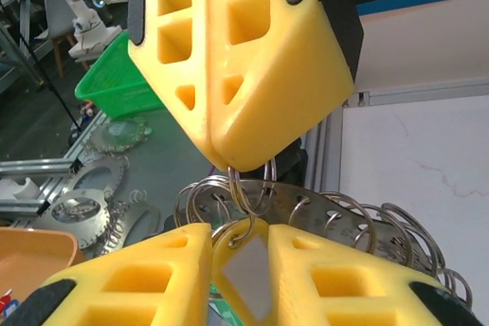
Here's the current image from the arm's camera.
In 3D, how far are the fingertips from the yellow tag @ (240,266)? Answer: 1.4 centimeters
